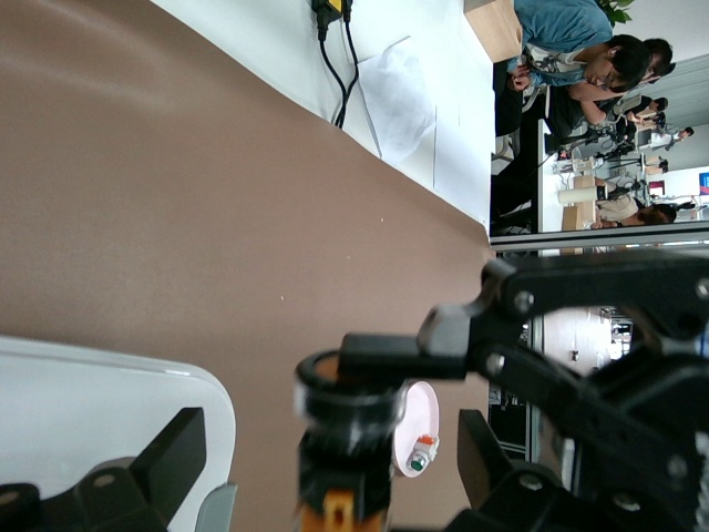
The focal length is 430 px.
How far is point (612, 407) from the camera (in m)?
0.198
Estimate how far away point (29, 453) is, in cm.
23.0
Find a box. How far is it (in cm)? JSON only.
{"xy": [493, 21], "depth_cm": 119.4}
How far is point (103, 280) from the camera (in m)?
0.403
